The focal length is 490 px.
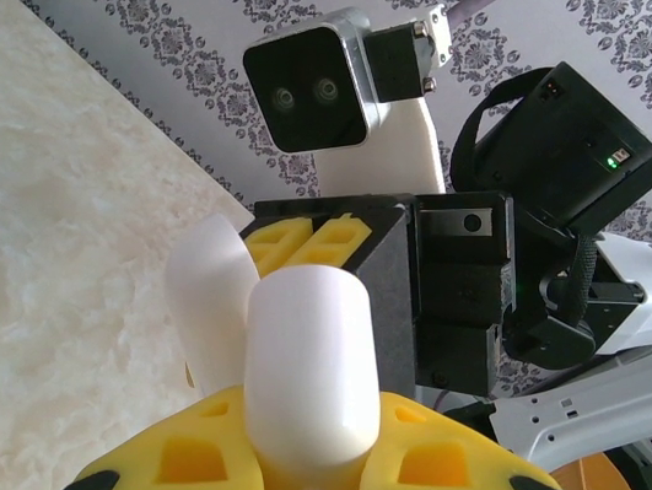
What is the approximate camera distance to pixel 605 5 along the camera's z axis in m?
0.531

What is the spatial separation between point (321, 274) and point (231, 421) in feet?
0.088

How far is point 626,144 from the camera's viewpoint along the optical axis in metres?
0.196

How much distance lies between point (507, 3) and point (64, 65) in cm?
52.2

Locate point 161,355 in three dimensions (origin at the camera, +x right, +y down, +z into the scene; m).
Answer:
(-0.144, 0.097, 0.418)

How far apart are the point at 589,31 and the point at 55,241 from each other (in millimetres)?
596

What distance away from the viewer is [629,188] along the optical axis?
0.704ft

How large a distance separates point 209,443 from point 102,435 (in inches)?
12.88

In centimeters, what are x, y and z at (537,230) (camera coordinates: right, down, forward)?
(9.5, -0.7, 22.1)

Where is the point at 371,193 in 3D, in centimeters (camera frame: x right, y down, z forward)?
(1.7, -2.0, 18.8)

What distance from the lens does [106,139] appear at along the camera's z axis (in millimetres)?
539

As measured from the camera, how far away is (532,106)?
0.210 meters

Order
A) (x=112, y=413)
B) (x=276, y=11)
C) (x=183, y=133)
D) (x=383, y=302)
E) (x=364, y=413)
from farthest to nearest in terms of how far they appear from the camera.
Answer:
1. (x=183, y=133)
2. (x=276, y=11)
3. (x=112, y=413)
4. (x=383, y=302)
5. (x=364, y=413)

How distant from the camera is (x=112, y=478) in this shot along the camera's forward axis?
0.060 m

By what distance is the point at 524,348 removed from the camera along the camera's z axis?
0.847 feet

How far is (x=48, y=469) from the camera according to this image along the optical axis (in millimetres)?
302

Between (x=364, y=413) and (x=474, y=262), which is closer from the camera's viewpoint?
(x=364, y=413)

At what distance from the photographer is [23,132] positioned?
457mm

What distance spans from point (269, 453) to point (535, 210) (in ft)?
0.614

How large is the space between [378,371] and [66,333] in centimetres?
32.2

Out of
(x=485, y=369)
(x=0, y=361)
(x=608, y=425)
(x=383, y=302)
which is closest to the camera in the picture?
(x=383, y=302)

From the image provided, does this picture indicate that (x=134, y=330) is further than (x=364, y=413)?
Yes

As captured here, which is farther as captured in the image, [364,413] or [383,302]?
[383,302]
